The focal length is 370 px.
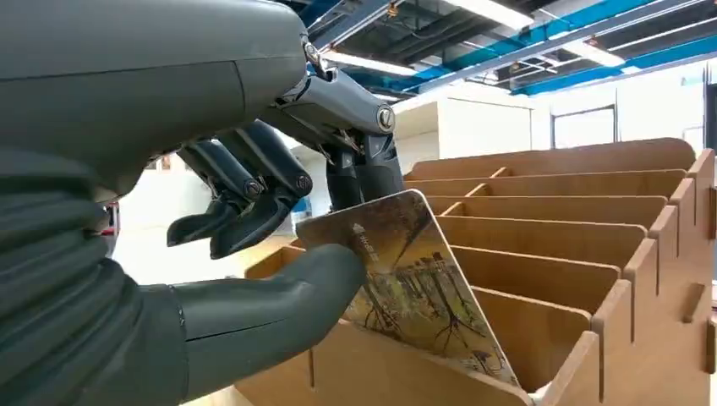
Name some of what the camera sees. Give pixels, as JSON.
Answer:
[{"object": "card", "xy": [413, 288]}]

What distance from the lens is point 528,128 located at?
60.2 cm

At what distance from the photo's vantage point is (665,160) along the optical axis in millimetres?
190
